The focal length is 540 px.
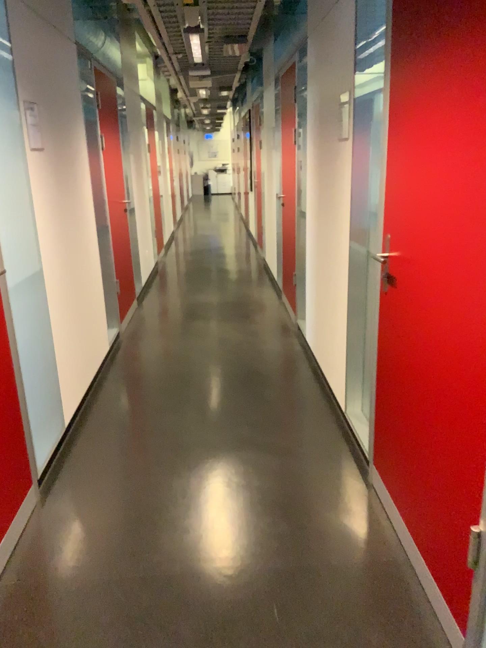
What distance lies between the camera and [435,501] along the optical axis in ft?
5.48

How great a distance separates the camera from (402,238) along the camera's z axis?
1.89m

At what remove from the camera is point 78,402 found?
10.5 ft

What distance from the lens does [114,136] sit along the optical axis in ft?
14.7

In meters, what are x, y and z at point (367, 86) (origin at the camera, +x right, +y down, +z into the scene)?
(0.52, -0.96, 2.25)

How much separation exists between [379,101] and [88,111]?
253 cm

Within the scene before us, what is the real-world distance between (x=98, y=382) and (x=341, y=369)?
1.65 m

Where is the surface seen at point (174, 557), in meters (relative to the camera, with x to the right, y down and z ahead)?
(-0.25, 0.90, 2.03)

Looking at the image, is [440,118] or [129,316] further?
[129,316]

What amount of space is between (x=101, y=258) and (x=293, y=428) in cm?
201

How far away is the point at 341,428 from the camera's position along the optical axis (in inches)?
116

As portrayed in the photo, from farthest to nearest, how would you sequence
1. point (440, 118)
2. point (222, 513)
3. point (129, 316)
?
point (129, 316), point (222, 513), point (440, 118)

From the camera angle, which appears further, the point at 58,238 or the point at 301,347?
the point at 301,347

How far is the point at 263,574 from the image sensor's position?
193cm

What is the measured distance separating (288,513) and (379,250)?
1.15m

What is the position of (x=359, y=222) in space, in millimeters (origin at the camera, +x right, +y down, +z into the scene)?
(558, -447, 2576)

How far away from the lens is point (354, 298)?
110 inches

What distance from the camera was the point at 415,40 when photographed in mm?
1663

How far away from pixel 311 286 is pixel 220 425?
39.8 inches

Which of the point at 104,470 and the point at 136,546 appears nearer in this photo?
the point at 136,546

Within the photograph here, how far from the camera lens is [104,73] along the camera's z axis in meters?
4.20

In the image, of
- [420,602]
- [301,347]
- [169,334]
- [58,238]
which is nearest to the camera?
[420,602]

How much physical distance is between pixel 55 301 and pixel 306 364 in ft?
6.03
